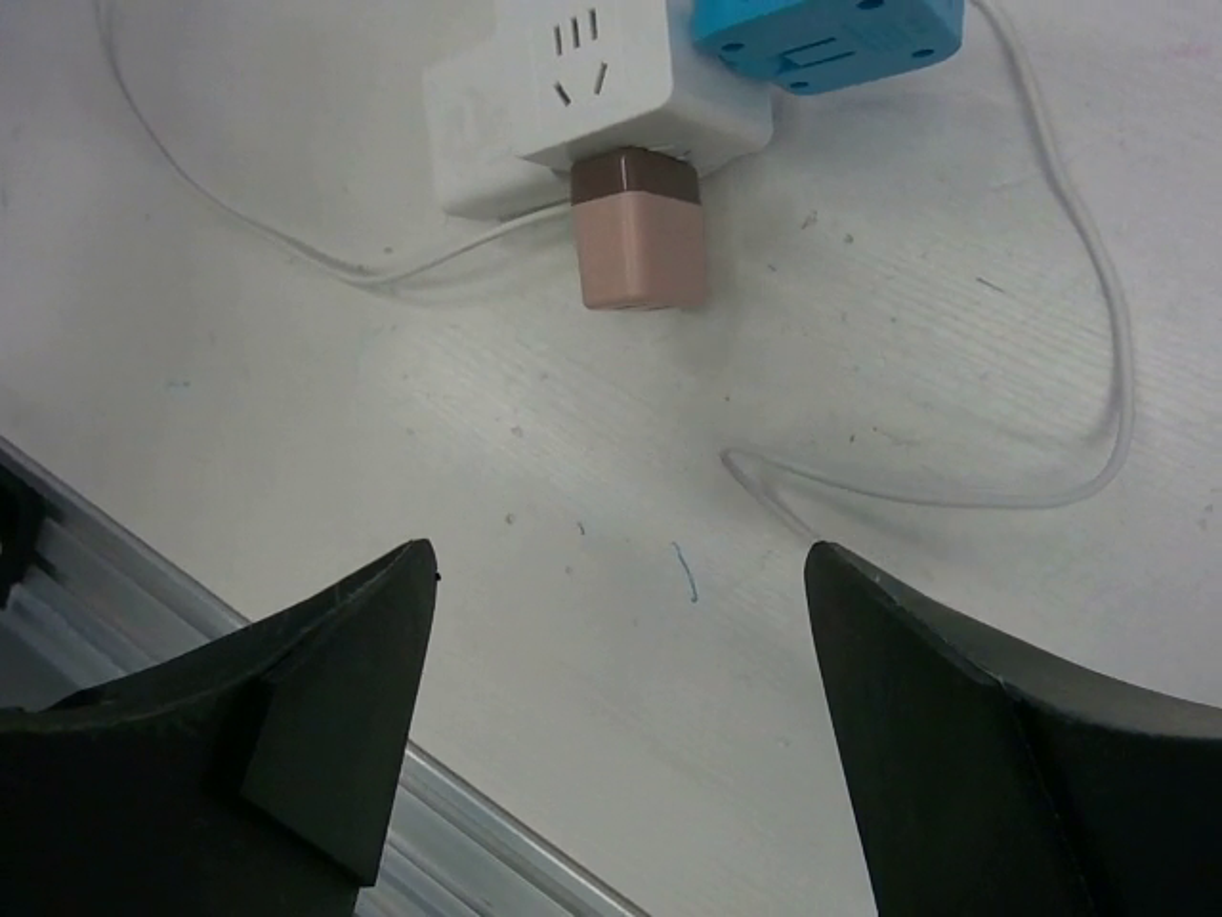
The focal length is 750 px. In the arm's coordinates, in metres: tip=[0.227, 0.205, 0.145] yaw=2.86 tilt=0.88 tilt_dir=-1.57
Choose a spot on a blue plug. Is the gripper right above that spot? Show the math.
Blue plug: pixel (808, 46)
Where the gripper would land: (740, 503)
Error right in the image ≈ 0.030 m
Error up in the image ≈ 0.125 m
Image right, in the arm's axes = (cos(yaw), sin(yaw)) = (cos(2.86), sin(2.86)) = (-0.961, 0.278)
Image up, in the arm's axes = (-sin(yaw), cos(yaw)) = (-0.278, -0.961)
Move = error right * image right + error up * image up = 0.030 * (-0.961, 0.278) + 0.125 * (-0.278, -0.961) = (-0.064, -0.112) m
New position = tip + move = (0.227, 0.205) + (-0.064, -0.112) = (0.163, 0.093) m
Distance to move = sqrt((-0.064)^2 + (-0.112)^2) = 0.129 m
Lined up (within 0.02 m)? 0.129 >= 0.02, so no
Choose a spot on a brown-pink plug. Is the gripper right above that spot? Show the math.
Brown-pink plug: pixel (638, 214)
Where the gripper would land: (740, 503)
Error right in the image ≈ -0.018 m
Error up in the image ≈ 0.088 m
Image right, in the arm's axes = (cos(yaw), sin(yaw)) = (cos(2.86), sin(2.86)) = (-0.961, 0.278)
Image up, in the arm's axes = (-sin(yaw), cos(yaw)) = (-0.278, -0.961)
Move = error right * image right + error up * image up = -0.018 * (-0.961, 0.278) + 0.088 * (-0.278, -0.961) = (-0.007, -0.090) m
New position = tip + move = (0.227, 0.205) + (-0.007, -0.090) = (0.220, 0.115) m
Distance to move = sqrt((-0.007)^2 + (-0.090)^2) = 0.090 m
Lined up (within 0.02 m)? 0.090 >= 0.02, so no
